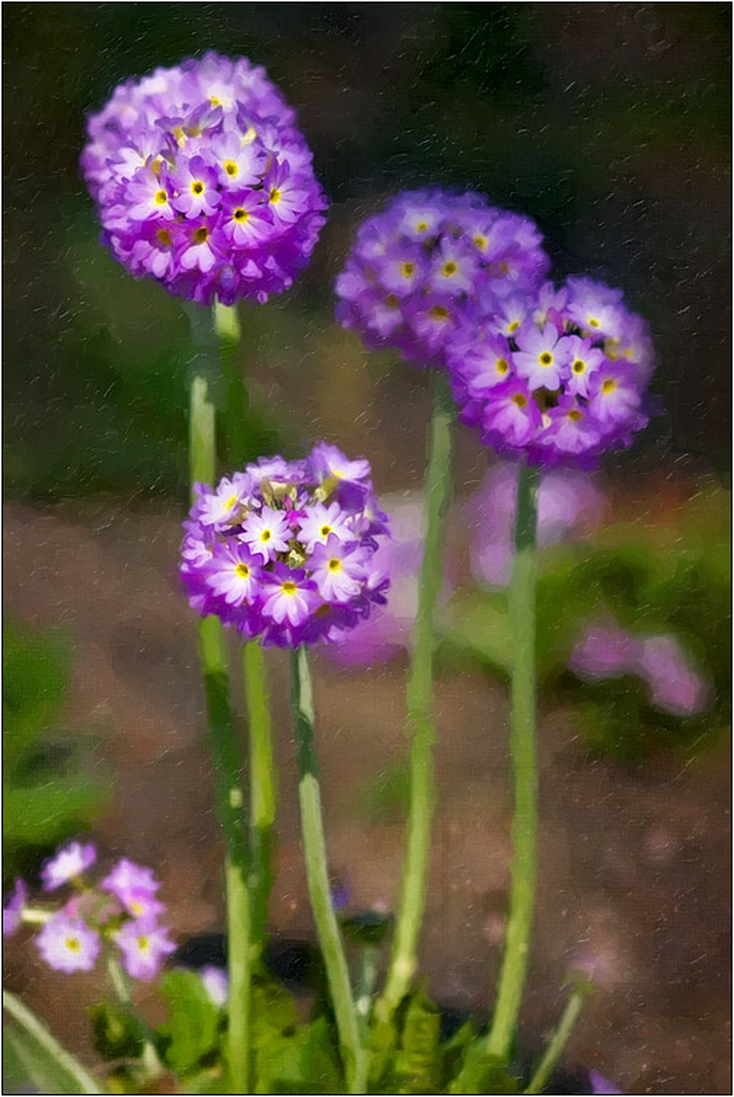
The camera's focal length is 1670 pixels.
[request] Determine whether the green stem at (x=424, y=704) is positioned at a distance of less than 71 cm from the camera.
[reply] Yes
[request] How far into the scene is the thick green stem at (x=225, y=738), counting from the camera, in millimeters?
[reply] About 450 mm
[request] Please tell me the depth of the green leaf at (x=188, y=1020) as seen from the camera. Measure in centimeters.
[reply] About 45.4 cm
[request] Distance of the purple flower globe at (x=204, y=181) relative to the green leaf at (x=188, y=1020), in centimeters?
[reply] About 22.3 cm
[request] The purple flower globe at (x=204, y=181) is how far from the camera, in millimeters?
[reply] About 408 mm
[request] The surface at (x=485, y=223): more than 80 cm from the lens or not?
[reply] No
